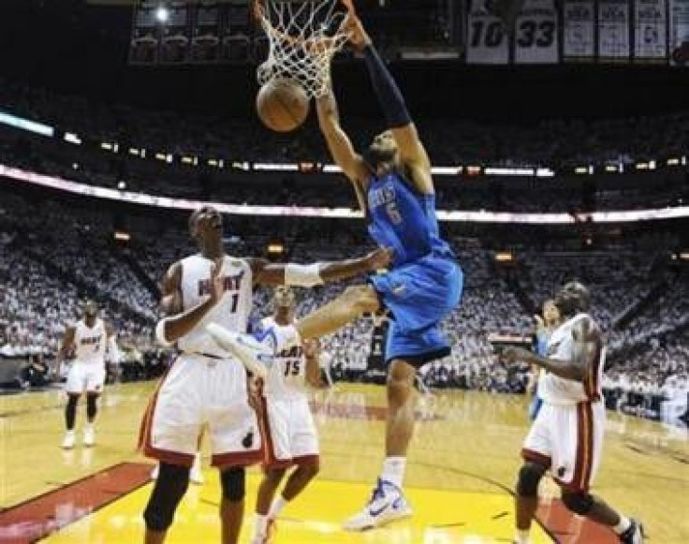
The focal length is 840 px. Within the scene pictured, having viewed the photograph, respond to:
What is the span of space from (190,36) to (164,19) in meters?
0.48

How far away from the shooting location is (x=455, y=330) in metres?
29.6

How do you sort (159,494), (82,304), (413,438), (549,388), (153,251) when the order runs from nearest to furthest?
1. (159,494)
2. (549,388)
3. (413,438)
4. (82,304)
5. (153,251)

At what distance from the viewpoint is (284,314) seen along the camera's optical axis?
5.88m

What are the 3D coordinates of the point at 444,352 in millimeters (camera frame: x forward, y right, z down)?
(4430, 527, 425)

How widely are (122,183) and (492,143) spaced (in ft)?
48.9

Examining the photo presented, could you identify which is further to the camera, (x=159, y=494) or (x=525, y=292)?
(x=525, y=292)

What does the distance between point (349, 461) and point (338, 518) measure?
11.0 feet

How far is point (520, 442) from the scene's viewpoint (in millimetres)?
13141

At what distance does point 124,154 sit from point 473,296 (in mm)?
14660

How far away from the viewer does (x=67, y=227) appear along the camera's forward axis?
103ft

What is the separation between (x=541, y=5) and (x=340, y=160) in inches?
370

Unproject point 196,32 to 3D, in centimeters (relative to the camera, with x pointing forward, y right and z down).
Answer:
(1243, -220, -355)

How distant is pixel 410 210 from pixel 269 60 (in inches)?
82.2

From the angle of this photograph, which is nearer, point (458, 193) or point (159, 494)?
point (159, 494)

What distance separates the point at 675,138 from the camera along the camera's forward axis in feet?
100

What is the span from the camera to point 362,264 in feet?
13.4

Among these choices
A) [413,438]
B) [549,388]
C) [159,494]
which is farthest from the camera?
[413,438]

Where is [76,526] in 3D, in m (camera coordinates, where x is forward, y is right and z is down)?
(5.79, -1.85, 1.76)

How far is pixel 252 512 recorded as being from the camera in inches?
261

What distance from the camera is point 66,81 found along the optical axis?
3116 cm

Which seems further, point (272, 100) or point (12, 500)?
point (12, 500)

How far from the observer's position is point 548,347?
5.76 meters
